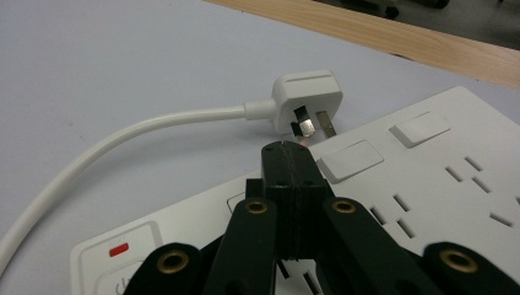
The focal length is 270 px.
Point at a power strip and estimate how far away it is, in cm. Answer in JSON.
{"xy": [424, 164], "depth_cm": 12.2}
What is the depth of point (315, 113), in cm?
15.1
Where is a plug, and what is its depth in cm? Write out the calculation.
Location: (304, 103)
Opposite edges: (254, 100), (340, 104)
Apparent size = √((340 - 254)² + (104 - 100)²) = 86 px
Actual size ≈ 4.8 cm
Depth = focal length · actual size / apparent size = 270 · 4.8 / 86 = 15.1 cm
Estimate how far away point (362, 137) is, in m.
0.132
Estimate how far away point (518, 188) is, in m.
0.115
